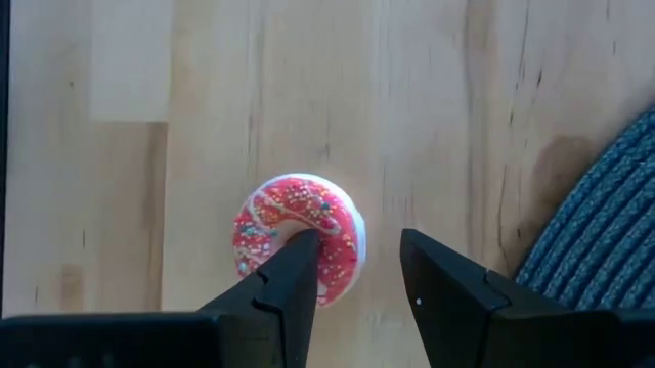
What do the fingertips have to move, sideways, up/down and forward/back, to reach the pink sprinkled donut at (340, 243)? Left by 0.8 centimeters; down by 0.1 centimeters; back by 0.0 centimeters
